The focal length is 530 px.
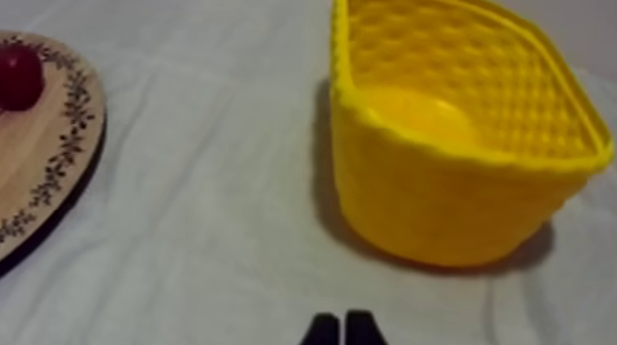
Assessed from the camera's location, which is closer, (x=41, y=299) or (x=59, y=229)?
(x=41, y=299)

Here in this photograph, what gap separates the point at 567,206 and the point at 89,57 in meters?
0.422

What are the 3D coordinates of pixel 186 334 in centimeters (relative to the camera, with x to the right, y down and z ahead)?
(-6.6, 8.5, 26.6)

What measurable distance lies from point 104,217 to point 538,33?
349mm

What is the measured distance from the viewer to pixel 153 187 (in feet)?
1.104

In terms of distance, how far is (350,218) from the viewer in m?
0.321

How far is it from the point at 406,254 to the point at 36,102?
0.295 metres

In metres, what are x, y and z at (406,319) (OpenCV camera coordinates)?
(0.056, 0.085, 0.296)

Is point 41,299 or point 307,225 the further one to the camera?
point 307,225

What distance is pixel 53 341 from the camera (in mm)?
247

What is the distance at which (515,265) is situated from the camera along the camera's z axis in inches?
13.40

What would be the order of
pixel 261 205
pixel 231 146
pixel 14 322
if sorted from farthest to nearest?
pixel 231 146
pixel 261 205
pixel 14 322

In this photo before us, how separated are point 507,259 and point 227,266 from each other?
18.7cm

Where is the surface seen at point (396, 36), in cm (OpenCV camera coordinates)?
(7.1, -11.4, 42.5)

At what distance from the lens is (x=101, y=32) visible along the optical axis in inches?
18.14

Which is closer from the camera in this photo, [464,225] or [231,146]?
[464,225]

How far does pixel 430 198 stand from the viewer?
27.3 centimetres

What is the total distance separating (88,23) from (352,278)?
0.356 metres

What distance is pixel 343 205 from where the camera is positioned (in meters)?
0.327

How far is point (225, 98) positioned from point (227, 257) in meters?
0.152

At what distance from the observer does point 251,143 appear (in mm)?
382

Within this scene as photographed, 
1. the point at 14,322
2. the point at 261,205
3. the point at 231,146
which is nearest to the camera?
the point at 14,322

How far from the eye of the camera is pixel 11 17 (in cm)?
46.4
